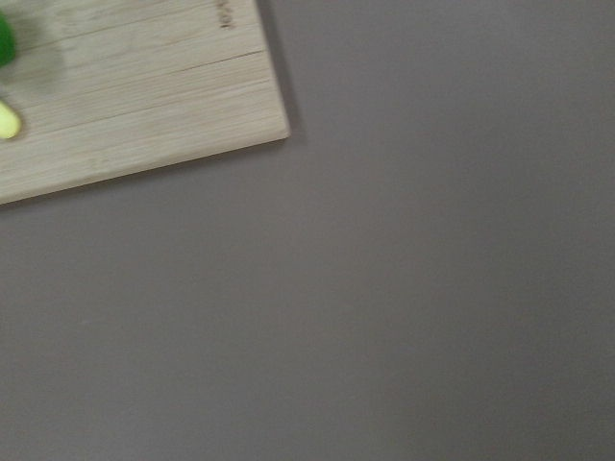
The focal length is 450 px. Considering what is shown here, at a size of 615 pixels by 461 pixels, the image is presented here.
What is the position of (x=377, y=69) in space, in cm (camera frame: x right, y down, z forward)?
(5.3, -12.6, 34.4)

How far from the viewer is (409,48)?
343mm

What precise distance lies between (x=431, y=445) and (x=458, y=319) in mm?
97

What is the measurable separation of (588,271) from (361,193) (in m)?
0.179

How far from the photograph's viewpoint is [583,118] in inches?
13.24

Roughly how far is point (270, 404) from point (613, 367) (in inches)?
10.20

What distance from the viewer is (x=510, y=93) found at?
13.35 inches

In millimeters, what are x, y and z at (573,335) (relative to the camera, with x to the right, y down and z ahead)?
(199, 77, 334)

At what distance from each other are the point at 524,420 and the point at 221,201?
283mm

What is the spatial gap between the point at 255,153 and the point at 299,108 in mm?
49

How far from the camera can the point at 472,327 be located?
1.101ft

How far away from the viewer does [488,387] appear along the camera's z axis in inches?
13.17

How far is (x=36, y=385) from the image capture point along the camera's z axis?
35.3 centimetres

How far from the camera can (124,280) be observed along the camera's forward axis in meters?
0.351

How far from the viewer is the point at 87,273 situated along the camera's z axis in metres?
0.352

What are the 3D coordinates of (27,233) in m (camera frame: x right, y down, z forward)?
(-0.223, 0.001, 0.355)

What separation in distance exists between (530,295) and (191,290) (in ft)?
0.847

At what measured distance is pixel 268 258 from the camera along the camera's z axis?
34.4cm
